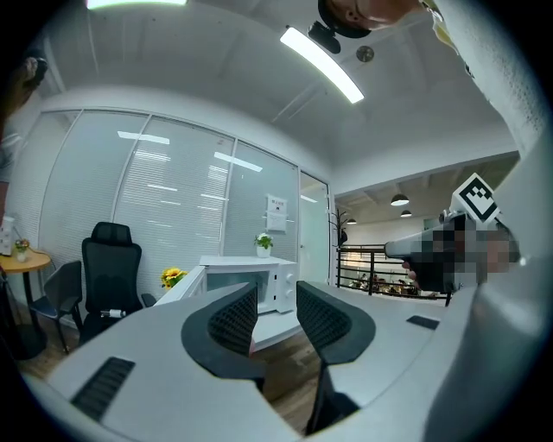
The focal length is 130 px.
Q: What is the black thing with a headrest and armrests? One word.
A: Chair
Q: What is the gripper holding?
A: The gripper isn't holding anything; its jaws are open and empty.
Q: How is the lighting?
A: Bright indoor ceiling lights
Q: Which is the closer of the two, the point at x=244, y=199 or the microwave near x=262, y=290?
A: The microwave near x=262, y=290
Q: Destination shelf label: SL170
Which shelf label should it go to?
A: It should go to shelf label SL170.
